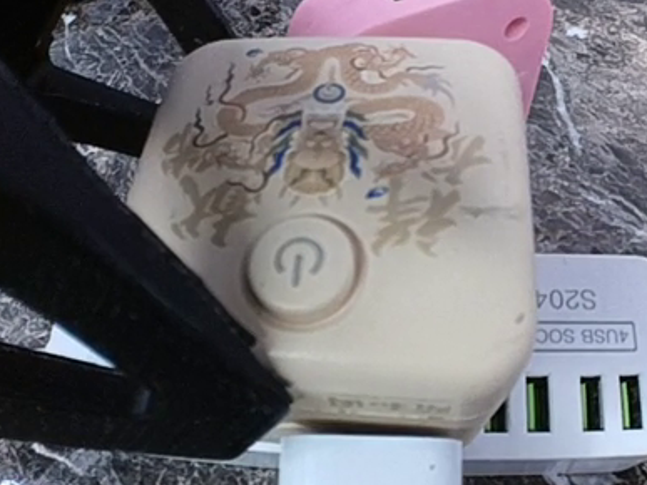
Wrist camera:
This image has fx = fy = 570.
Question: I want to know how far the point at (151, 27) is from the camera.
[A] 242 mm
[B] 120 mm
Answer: [A]

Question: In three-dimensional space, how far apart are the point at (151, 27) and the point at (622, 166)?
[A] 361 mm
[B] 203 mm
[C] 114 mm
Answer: [B]

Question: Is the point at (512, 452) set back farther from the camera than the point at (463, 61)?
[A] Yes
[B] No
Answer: [A]

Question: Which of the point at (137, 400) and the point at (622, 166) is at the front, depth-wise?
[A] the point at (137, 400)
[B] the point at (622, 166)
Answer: [A]

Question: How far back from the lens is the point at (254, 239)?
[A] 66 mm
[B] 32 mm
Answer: [A]

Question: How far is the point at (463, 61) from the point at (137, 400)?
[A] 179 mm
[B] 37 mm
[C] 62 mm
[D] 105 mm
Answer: [C]

